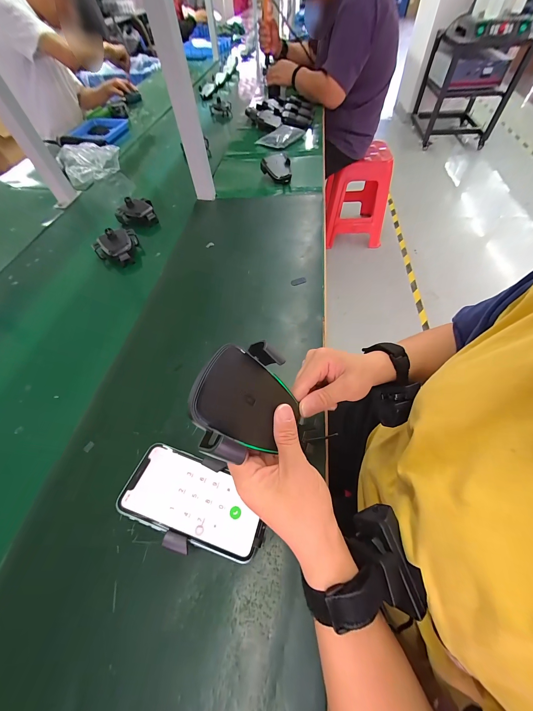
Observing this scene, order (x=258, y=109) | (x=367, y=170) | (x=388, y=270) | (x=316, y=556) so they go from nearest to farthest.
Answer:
(x=316, y=556) < (x=258, y=109) < (x=367, y=170) < (x=388, y=270)

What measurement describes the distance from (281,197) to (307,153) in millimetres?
247

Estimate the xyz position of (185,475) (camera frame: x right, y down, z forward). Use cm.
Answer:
(-9.1, 13.5, 28.9)

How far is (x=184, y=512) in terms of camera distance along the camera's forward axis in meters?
0.267

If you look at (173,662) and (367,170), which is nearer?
(173,662)

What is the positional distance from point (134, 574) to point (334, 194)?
1.671 meters

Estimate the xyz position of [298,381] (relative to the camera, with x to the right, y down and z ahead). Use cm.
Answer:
(3.3, 2.6, 25.8)

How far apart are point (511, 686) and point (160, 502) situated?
276 millimetres

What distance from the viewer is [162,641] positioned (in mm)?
245

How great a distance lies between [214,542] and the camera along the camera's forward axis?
10.15 inches

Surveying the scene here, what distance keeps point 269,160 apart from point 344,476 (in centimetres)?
81.0

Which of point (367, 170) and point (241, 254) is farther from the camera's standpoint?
point (367, 170)

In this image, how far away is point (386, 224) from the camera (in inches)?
64.60

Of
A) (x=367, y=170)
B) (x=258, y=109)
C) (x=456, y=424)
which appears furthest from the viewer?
(x=367, y=170)

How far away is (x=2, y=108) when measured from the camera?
559 mm

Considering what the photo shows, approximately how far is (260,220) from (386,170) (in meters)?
1.122

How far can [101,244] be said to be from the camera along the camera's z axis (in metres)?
0.563

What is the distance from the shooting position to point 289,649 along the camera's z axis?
0.778ft

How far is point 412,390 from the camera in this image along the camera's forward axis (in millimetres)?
289

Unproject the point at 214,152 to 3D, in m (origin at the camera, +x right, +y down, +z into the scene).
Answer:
(-0.181, -0.701, 0.887)

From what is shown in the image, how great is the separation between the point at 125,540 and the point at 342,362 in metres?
0.314

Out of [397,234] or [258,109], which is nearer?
[258,109]

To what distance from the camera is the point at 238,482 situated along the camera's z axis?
19.9 cm
